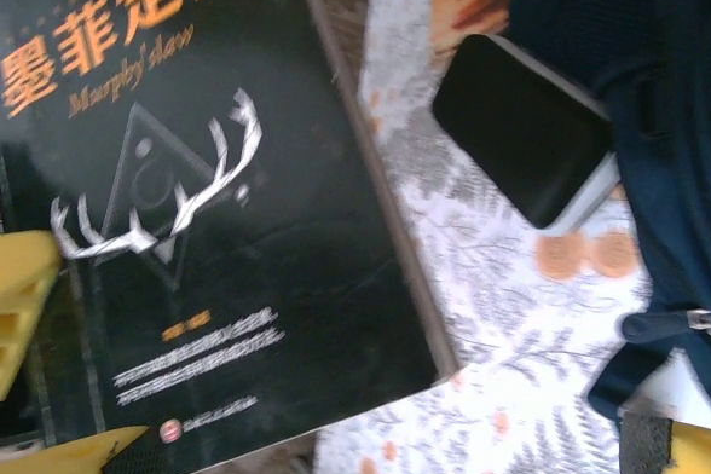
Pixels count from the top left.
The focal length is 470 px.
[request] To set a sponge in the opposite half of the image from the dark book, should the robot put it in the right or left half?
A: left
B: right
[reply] B
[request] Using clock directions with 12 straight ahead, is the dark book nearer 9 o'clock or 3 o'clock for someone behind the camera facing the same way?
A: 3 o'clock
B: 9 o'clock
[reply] B
